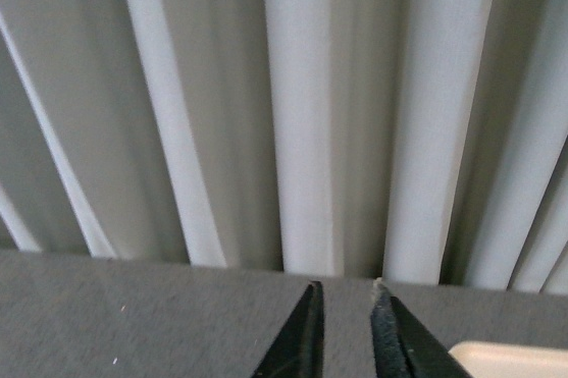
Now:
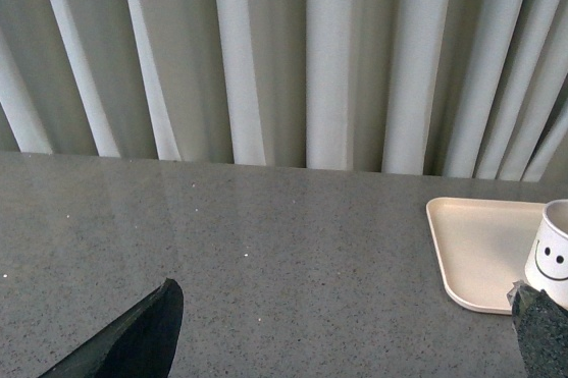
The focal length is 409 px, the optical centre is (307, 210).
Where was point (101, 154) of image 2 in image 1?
[20, 246]
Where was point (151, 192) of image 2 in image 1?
[63, 320]
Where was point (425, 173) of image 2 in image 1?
[443, 277]
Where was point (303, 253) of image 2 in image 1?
out of view
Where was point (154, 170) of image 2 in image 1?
[78, 278]
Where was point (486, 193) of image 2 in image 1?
[530, 319]
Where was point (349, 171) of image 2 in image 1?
[338, 279]
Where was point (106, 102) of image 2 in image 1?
[14, 189]
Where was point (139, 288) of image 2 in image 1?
out of view
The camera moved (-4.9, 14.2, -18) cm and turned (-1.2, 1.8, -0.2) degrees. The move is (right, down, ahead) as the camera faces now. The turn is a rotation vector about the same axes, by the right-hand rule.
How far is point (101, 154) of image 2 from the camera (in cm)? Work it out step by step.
Same point in image 1: (20, 246)
Lens distortion: small
Without the rotation = (20, 246) rotated by (1.2, -1.8, 0.2) degrees = (1, 237)
Disparity in x = 1 - 101 = -100 px
Pixels from centre = 1 - 307 = -306 px
Depth = (focal length × move right - pixels from centre × move ahead) / disparity = (409 × (-4.9) - (-306) × (-18)) / (-100) = (-2004.1 - 5508) / (-100) = -7512.1 / (-100) = 75.1 cm
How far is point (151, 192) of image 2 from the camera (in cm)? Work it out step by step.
Same point in image 1: (63, 320)
Lens distortion: small
Without the rotation = (63, 320) rotated by (1.2, -1.8, 0.2) degrees = (46, 312)
Disparity in y = 312 - 192 = 120 px
Pixels from centre = 312 - 210 = 102 px
Depth = (focal length × move down - pixels from centre × move ahead) / disparity = (409 × 14.2 - 102 × (-18)) / 120 = (5807.8 - (-1836)) / 120 = 7643.8 / 120 = 63.7 cm
